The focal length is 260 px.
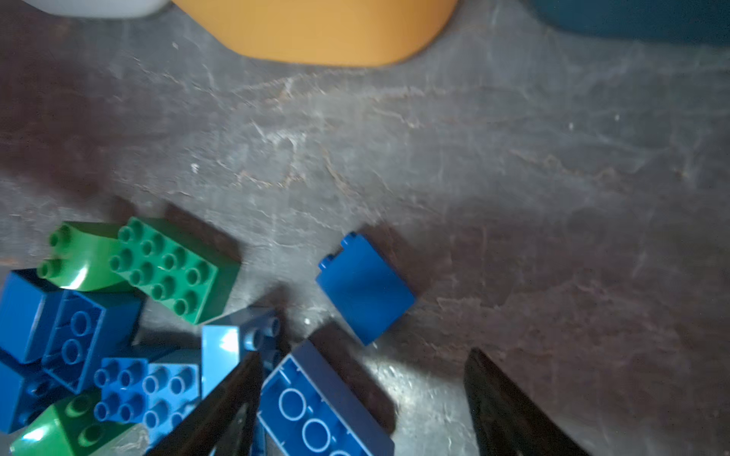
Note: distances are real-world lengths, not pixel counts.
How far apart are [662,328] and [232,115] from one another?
235 millimetres

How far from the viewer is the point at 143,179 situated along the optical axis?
0.169 meters

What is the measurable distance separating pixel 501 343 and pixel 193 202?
0.612 ft

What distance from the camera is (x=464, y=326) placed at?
0.124 meters

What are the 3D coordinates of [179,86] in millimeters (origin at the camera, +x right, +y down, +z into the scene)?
(-118, -82, 167)

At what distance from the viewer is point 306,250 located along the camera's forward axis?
14.3 centimetres

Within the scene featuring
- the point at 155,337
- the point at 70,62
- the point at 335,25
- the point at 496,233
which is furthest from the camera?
the point at 70,62

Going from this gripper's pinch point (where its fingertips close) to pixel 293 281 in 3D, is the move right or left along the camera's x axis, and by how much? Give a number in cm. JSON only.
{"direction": "left", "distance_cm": 3.7}

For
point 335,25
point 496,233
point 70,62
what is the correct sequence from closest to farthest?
point 335,25
point 496,233
point 70,62

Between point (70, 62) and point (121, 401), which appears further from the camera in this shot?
point (70, 62)

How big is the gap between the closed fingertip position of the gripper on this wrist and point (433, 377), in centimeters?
5.3

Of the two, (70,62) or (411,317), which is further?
(70,62)

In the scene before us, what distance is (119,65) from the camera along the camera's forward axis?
178 mm

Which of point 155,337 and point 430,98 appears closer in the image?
point 430,98

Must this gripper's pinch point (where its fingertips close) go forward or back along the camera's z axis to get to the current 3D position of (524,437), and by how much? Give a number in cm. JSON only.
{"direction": "back", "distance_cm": 3.4}

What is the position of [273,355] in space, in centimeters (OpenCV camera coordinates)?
(-4.5, 6.6, 13.5)

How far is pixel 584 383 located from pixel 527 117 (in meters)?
0.115

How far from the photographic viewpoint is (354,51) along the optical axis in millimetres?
119

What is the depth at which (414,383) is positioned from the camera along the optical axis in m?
0.128

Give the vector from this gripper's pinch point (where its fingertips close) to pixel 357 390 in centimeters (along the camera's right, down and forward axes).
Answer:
(0.0, 3.2, 3.9)

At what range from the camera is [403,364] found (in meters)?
0.129

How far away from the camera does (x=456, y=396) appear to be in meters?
0.123

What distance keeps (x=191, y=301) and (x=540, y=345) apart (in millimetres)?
170

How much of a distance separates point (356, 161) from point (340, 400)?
11.1 centimetres

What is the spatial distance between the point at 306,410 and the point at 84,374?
0.423ft

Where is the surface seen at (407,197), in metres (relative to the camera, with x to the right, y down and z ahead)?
(0.024, -0.012, 0.133)

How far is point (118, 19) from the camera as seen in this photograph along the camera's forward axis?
18.1 cm
